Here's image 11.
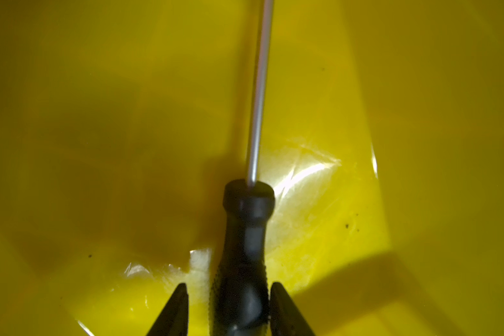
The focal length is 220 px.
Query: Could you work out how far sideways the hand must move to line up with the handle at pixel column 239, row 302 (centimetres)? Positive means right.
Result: +0.5
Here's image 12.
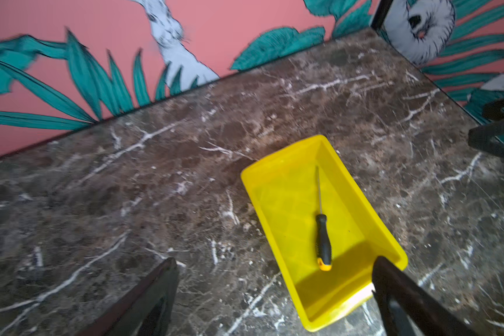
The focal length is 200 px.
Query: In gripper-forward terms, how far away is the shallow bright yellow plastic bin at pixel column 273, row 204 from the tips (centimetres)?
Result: 25.1
